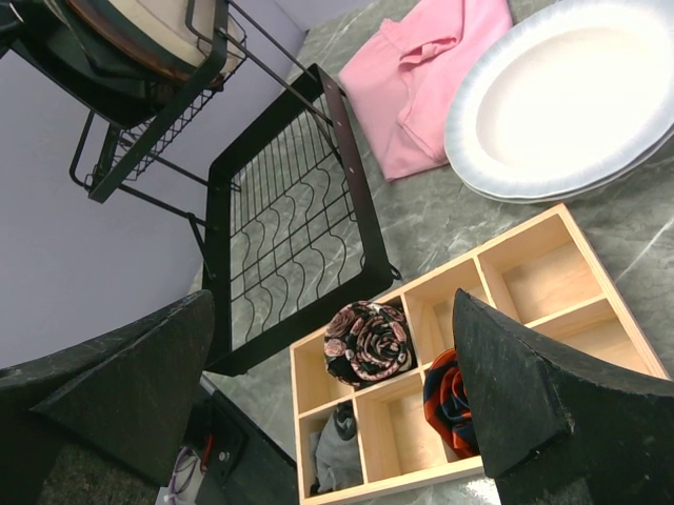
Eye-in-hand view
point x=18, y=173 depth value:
24.9 inches
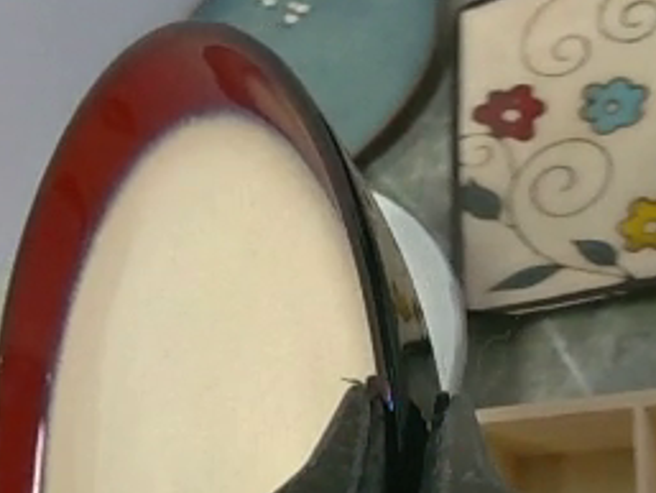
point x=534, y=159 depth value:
20.9 inches
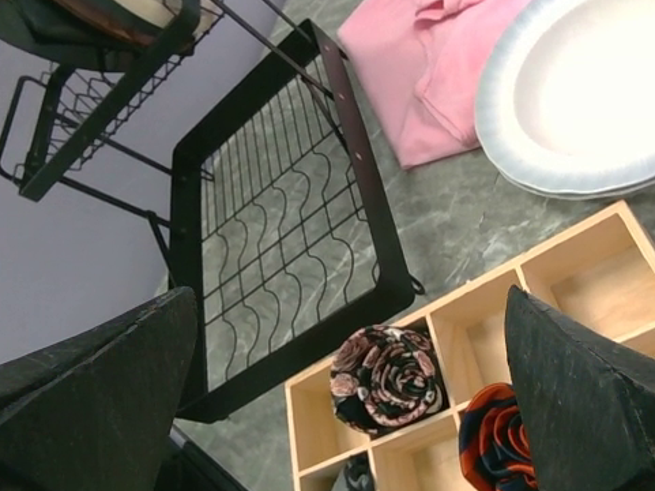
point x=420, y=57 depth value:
22.7 inches
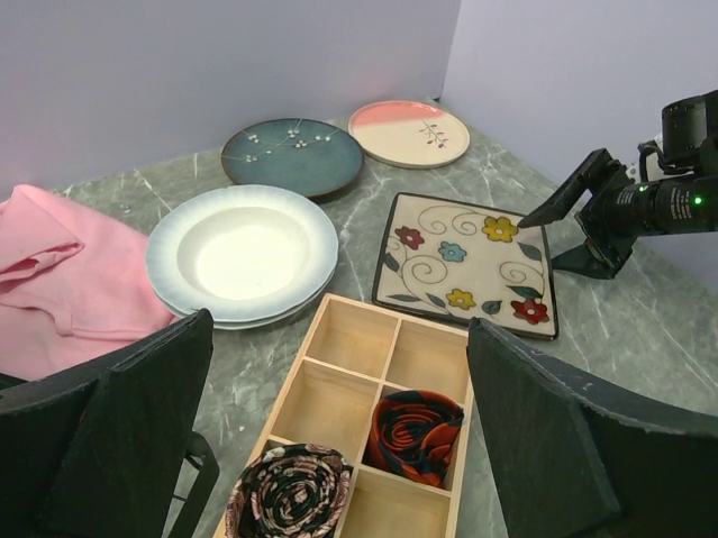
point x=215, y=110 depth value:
26.2 inches
